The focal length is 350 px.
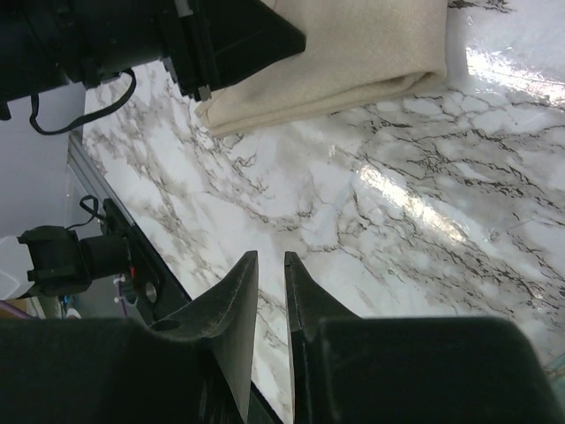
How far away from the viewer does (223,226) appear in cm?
36.6

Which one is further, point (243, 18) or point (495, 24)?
point (243, 18)

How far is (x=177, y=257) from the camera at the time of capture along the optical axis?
44.4 cm

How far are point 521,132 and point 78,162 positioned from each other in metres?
0.704

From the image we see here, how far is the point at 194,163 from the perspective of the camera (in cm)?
38.6

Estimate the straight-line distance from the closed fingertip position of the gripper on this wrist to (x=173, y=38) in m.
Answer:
0.129

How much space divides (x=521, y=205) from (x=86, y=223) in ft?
2.300

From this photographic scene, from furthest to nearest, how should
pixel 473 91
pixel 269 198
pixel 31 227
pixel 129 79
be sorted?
pixel 31 227 → pixel 129 79 → pixel 269 198 → pixel 473 91

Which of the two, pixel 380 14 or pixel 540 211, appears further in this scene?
pixel 380 14

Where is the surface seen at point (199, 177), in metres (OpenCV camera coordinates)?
(-0.094, -0.040, 0.383)

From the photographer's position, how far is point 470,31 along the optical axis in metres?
0.186

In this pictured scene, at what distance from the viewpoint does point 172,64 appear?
0.190 meters

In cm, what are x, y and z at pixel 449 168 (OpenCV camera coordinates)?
(9.8, -2.7, 20.4)

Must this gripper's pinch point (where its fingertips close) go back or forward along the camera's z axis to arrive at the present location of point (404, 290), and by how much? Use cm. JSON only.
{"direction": "forward", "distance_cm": 8.7}

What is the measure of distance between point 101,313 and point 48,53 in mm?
631

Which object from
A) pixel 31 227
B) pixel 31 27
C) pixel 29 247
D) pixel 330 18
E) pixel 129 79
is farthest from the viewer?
pixel 31 227

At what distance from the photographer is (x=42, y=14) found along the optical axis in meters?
0.160

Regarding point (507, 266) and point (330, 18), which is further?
point (330, 18)

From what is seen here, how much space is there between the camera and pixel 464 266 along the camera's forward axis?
206 mm

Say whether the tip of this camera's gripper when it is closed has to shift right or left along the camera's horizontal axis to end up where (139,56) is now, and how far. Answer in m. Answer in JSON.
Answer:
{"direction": "left", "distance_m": 0.074}

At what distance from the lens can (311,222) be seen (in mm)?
283

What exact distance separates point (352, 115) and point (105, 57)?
15.6 centimetres

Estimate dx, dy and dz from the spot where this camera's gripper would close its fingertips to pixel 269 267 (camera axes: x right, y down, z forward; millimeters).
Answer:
(-8, 30, 177)

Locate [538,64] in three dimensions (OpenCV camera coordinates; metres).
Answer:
(0.125, -0.073, 0.169)

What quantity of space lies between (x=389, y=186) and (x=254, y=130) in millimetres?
134

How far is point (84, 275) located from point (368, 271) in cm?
39.4

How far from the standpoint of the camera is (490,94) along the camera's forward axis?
18.5cm
